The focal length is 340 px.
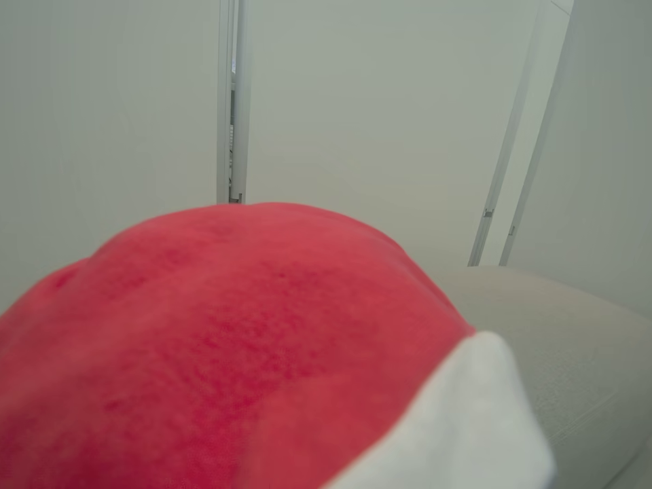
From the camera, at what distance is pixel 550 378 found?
1.450 feet

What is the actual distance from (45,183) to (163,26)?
40.1cm

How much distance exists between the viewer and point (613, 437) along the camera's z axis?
0.474 m

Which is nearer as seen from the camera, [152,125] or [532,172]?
[152,125]

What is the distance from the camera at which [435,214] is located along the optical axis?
121.8 centimetres

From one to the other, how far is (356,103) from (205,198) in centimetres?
49.4

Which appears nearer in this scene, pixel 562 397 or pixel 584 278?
pixel 562 397

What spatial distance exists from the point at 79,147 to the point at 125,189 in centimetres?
11.8

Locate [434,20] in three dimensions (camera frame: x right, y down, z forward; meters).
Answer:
(0.309, -0.641, 0.942)

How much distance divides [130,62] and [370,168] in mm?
674

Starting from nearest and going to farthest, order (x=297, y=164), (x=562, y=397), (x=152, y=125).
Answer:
(x=562, y=397), (x=152, y=125), (x=297, y=164)

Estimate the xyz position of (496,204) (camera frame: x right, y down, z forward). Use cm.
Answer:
(59.8, -14.2, 118.0)

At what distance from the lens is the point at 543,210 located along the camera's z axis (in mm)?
1042

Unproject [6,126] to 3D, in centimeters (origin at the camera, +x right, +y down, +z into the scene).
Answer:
(-59.4, -21.9, 57.8)

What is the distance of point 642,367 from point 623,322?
0.330 ft

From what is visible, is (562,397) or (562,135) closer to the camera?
(562,397)

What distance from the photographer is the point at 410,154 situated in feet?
3.552

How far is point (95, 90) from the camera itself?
0.637 metres

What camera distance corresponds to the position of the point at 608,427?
0.463 metres

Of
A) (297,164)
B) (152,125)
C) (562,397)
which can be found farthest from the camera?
(297,164)

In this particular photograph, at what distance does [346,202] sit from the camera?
104.3 centimetres

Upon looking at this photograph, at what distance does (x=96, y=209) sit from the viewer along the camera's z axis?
2.323 ft

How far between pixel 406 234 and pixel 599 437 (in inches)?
31.88
